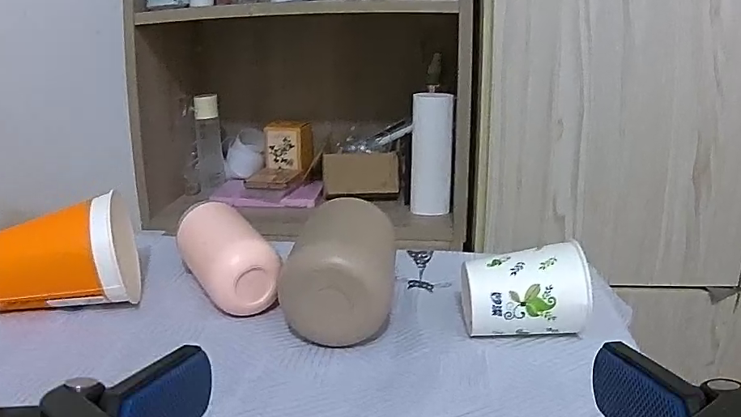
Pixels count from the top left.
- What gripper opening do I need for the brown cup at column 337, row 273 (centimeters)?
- 7.4 centimeters
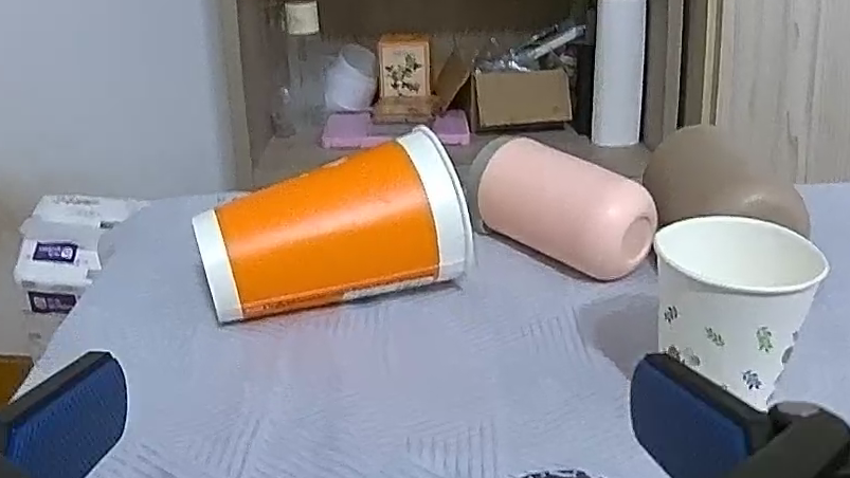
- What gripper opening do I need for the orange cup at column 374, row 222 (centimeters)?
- 7.2 centimeters
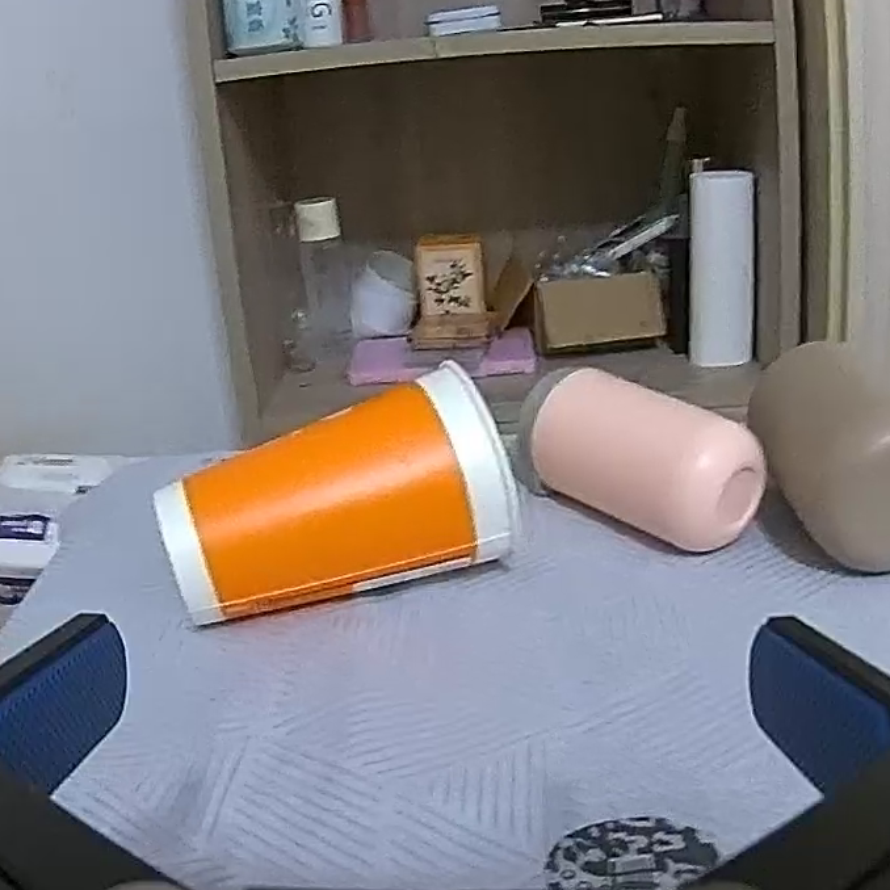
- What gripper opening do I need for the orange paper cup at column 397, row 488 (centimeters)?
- 7.1 centimeters
